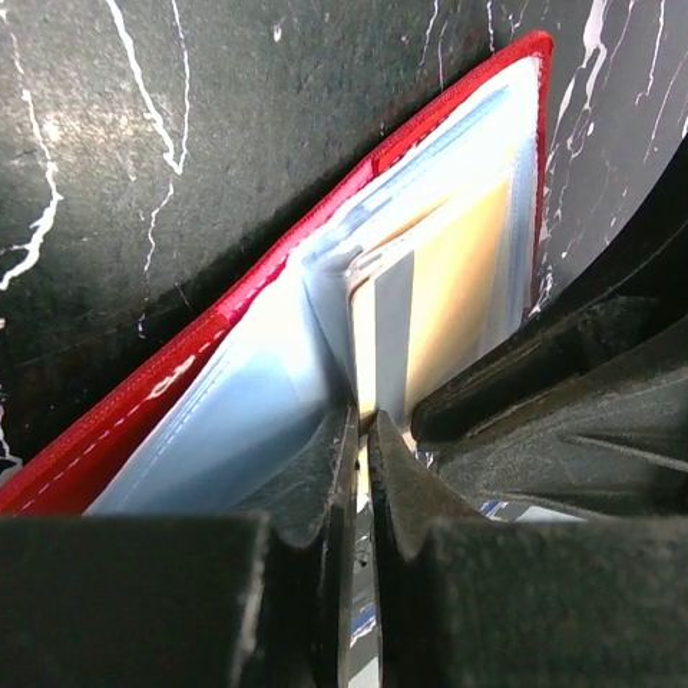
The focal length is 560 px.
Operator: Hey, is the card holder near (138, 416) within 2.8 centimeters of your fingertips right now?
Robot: No
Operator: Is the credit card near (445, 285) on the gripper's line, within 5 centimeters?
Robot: Yes
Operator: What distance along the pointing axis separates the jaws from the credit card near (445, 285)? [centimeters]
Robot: 2.0
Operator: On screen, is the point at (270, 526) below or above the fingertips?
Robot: Below
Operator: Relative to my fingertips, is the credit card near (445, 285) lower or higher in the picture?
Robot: Higher
